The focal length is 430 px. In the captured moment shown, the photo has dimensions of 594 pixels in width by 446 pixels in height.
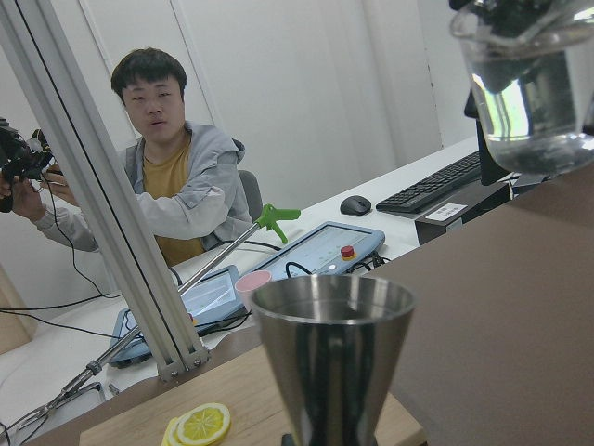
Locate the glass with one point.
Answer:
(529, 84)

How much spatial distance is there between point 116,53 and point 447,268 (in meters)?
2.117

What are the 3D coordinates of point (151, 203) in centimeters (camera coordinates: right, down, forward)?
(-38.7, -6.0, 114.6)

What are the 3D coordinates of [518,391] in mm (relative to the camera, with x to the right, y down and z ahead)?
(215, 161, 418)

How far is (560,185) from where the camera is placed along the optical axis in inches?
31.43

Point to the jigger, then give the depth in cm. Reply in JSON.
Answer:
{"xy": [334, 363], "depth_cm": 11.9}

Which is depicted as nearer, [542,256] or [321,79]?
[542,256]

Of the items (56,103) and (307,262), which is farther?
(307,262)

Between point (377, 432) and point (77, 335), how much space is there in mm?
892

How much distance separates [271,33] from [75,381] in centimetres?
218.2

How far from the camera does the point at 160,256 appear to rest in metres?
0.550

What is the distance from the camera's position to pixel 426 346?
0.512 meters

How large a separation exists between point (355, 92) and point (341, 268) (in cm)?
198.4

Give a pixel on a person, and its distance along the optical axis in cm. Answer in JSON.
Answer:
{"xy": [172, 186], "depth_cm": 130.4}

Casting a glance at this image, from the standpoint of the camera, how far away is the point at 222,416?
469mm

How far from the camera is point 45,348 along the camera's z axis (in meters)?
1.031

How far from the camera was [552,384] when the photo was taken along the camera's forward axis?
41.5cm

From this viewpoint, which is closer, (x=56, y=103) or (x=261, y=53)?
(x=56, y=103)

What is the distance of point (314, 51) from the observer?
258.5 cm

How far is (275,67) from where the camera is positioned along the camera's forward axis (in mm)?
2521
